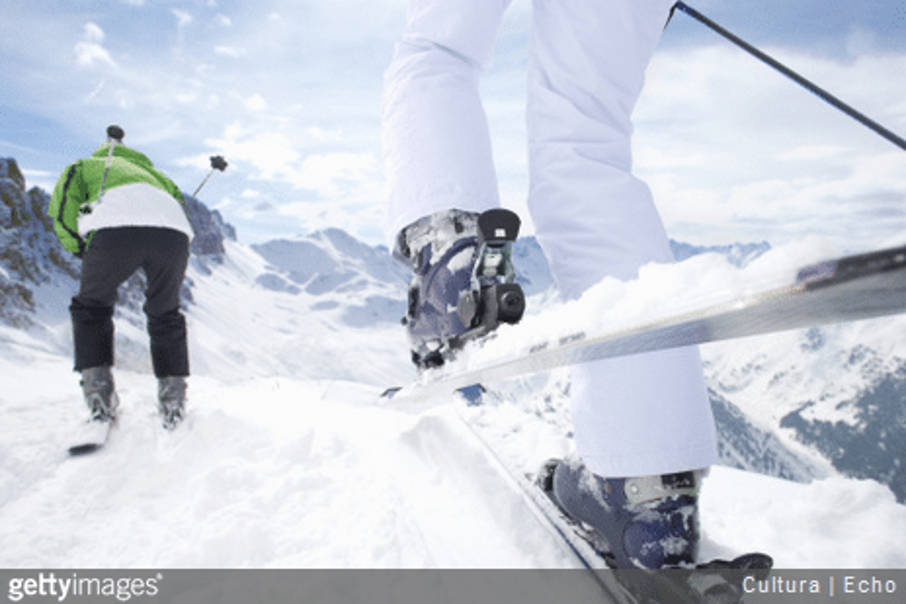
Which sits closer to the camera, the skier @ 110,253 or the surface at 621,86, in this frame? The surface at 621,86
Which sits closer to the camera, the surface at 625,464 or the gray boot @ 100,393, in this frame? The surface at 625,464
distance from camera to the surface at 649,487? 128 cm
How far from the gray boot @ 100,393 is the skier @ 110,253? 66 cm
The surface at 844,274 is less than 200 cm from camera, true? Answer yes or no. Yes
